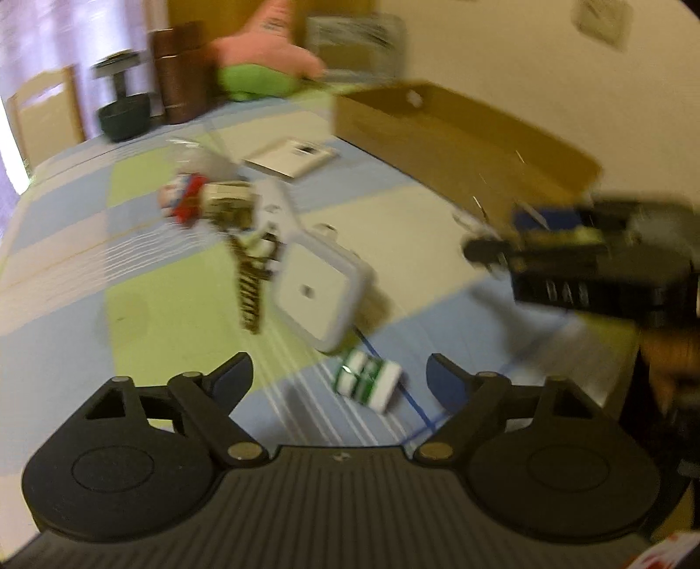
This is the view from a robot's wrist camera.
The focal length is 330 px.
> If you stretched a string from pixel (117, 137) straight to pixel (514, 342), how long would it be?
Best guess: 653 mm.
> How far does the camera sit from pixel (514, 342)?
Roughly 217 mm.
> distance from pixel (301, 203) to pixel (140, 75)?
Best guess: 453 mm.
